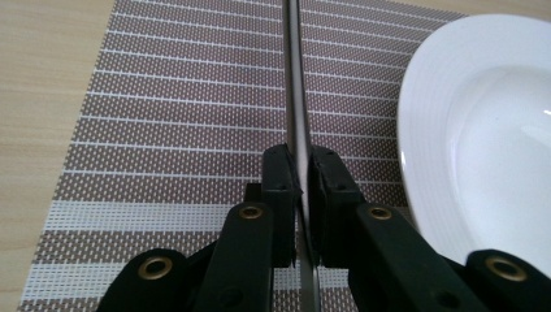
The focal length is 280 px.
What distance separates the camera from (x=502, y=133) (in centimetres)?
15.9

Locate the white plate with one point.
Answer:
[480,130]

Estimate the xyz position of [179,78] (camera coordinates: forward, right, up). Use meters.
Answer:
(0.140, -0.048, 0.039)

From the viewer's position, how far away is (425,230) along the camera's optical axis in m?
0.095

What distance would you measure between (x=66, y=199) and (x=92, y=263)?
1.07 inches

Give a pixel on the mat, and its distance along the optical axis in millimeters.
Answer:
(174,98), 135 millimeters

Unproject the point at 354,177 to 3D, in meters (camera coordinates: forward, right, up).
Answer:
(0.137, 0.038, -0.010)

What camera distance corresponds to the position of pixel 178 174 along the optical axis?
12.1 centimetres

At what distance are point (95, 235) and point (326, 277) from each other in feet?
0.286

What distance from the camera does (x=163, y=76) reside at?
0.139m

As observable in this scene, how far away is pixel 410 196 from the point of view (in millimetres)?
98

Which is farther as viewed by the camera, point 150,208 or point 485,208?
point 485,208

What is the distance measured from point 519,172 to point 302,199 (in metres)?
0.136

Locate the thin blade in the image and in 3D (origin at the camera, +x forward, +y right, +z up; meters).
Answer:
[294,77], at (0.109, 0.007, 0.030)

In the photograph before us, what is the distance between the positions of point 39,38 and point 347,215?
162mm

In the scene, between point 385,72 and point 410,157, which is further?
point 385,72

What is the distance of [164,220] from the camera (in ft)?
0.368

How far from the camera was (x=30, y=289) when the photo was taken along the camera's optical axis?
0.312ft

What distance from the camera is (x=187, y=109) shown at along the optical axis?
0.440 feet

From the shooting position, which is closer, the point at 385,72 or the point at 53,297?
the point at 53,297
